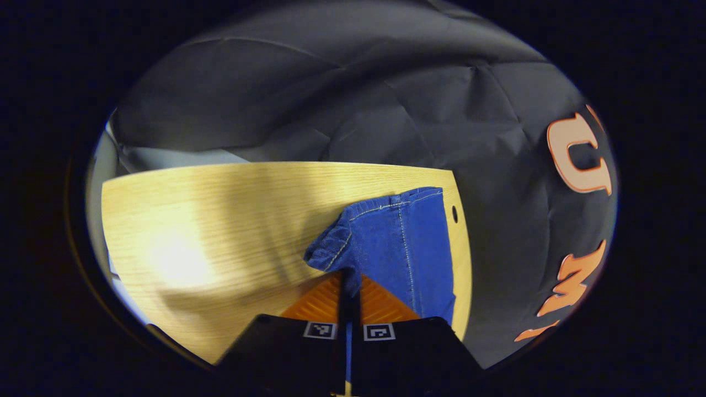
[INFO] depth at the jeans at (394, 242) (centimetres): 22.0
[INFO] pixel (251, 240) depth (centimetres): 11.1
[INFO] pixel (434, 180) camera depth (centimetres): 40.1
[INFO] farther object (pixel (362, 172) | pixel (333, 331)): pixel (362, 172)
[INFO] pixel (333, 331) → the jeans at (394, 242) length (centimetres): 17.2
[INFO] pixel (393, 162) camera depth (centimetres): 70.7
[INFO] range to pixel (374, 130) (centimetres): 64.4
